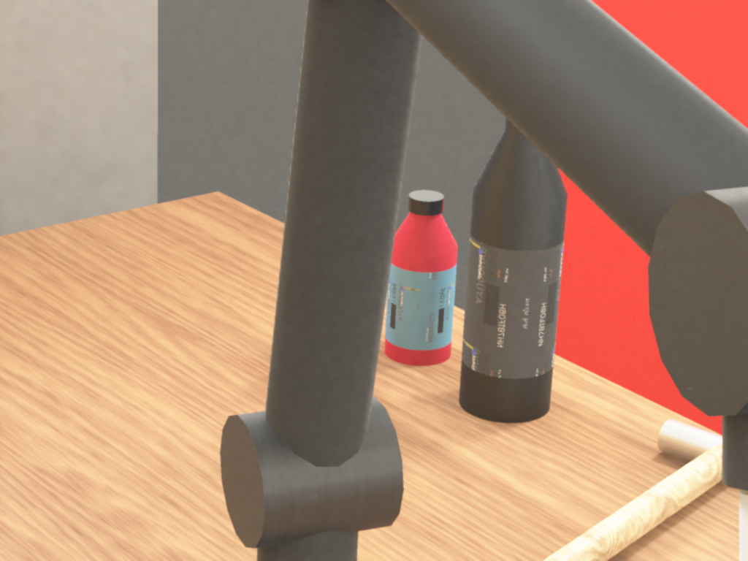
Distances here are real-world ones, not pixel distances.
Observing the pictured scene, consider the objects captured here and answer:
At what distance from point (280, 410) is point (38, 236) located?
0.873 meters

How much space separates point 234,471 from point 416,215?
20.74 inches

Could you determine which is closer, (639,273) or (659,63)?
(659,63)

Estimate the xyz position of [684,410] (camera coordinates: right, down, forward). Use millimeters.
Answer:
(492, 207, 3052)

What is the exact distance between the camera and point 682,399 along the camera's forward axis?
3.050 m

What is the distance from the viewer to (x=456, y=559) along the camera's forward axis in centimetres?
135.5

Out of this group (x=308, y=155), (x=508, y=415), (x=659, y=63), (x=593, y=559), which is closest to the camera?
(x=659, y=63)

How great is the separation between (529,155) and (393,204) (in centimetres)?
47.2

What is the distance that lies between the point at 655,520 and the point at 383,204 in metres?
0.460

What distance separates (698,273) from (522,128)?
16.0 cm

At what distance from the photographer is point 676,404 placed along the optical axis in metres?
3.062

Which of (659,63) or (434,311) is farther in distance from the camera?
(434,311)

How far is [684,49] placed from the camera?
290.0 cm

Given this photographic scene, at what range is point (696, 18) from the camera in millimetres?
2869

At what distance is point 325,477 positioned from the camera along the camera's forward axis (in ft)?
3.669

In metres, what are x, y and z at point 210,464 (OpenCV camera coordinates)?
(-0.125, 0.142, 1.475)

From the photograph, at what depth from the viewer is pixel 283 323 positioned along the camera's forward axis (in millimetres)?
1083

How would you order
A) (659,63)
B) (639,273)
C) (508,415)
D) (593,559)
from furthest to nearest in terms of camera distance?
1. (639,273)
2. (508,415)
3. (593,559)
4. (659,63)

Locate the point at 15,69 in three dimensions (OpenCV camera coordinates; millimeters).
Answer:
(-379, -224, 2034)

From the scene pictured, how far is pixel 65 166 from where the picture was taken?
2.112 meters

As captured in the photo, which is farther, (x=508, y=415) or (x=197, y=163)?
(x=197, y=163)

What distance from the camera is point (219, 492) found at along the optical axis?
1.433 meters

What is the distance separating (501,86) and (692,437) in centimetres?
73.8
